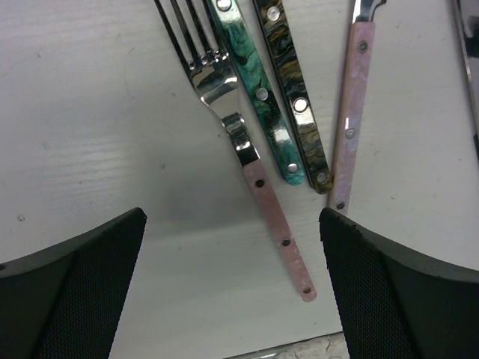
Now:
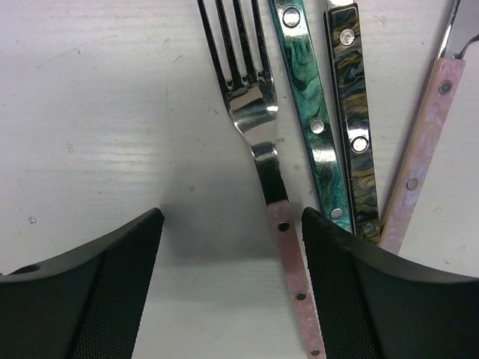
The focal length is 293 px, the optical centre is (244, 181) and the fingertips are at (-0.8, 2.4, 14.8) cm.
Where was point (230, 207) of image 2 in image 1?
[204, 176]
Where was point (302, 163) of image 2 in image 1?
[256, 128]
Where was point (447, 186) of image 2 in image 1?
[380, 131]
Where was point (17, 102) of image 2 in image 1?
out of view
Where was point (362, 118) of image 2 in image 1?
[298, 82]
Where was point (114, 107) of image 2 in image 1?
[80, 102]
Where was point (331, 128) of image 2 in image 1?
[274, 94]
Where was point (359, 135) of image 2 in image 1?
[299, 97]
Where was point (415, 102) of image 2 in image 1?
[341, 63]
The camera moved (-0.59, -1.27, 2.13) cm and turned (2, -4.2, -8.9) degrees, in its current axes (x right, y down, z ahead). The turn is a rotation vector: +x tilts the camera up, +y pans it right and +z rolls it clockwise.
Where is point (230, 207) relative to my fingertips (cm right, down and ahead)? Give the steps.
Same point in image 1: (204, 176)
Lens distortion: small
Without the rotation = (204, 176) rotated by (-2, 4.2, 8.9) degrees = (226, 182)
Parallax in y = 182 − 207 = -25 px
Pixels from centre = 182 − 181 = 1 px
Depth = (focal length × move down − pixels from centre × move ahead) ÷ parallax = (293 × (-1.27) − 1 × 2.13) ÷ (-25) = (-372.11 − 2.13) ÷ (-25) = -374.24 ÷ (-25) = 15.0 cm
Right of the camera = (x − centre x) × depth ÷ focal length = (230 − 244) × 15.0 ÷ 293 = -0.7 cm
Down from the camera = (y − centre y) × depth ÷ focal length = (207 − 181) × 15.0 ÷ 293 = 1.3 cm
Offset = (right, down, depth) − fingertips = (-0.7, 1.3, 15.0) − (-0.8, 2.4, 14.8) = (0.1, -1.1, 0.2) cm
Between the fingers? maybe
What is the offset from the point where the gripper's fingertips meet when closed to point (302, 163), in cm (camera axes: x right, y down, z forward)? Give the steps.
Same point in image 1: (256, 128)
Lens distortion: small
Without the rotation = (256, 128) rotated by (-2, 4.2, 8.9) degrees = (285, 142)
Parallax in y = 142 − 163 = -21 px
Pixels from centre = 142 − 181 = -39 px
Depth = (focal length × move down − pixels from centre × move ahead) ÷ parallax = (293 × (-1.27) − (-39) × 2.13) ÷ (-21) = (-372.11 − (-83.07)) ÷ (-21) = -289.04 ÷ (-21) = 13.8 cm
Right of the camera = (x − centre x) × depth ÷ focal length = (302 − 244) × 13.8 ÷ 293 = 2.7 cm
Down from the camera = (y − centre y) × depth ÷ focal length = (163 − 181) × 13.8 ÷ 293 = -0.8 cm
Offset = (right, down, depth) − fingertips = (2.7, -0.8, 13.8) − (-0.8, 2.4, 14.8) = (3.5, -3.2, -1.0) cm
Between the fingers? no
